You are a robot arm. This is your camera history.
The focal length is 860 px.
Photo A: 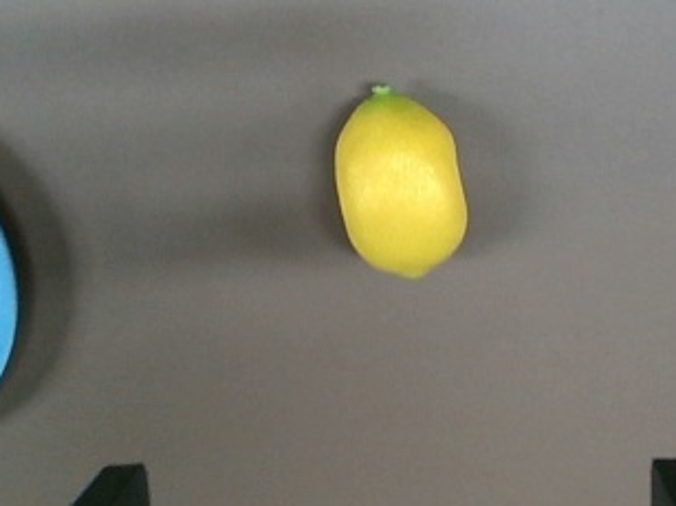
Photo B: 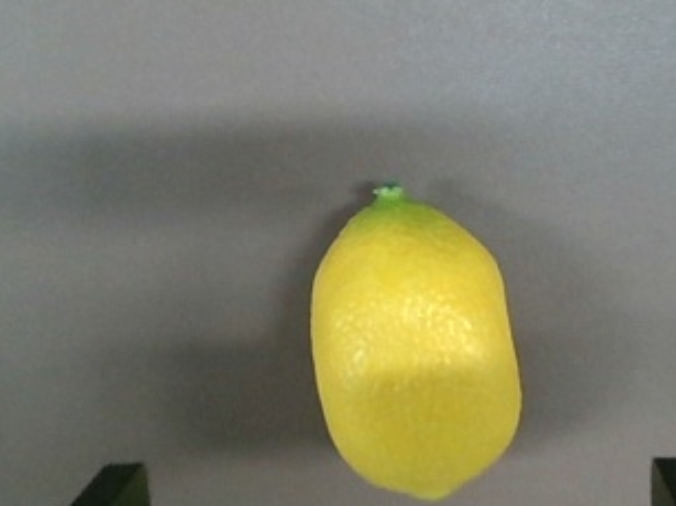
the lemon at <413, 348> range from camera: 22.5cm
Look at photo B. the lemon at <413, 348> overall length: 9.3cm
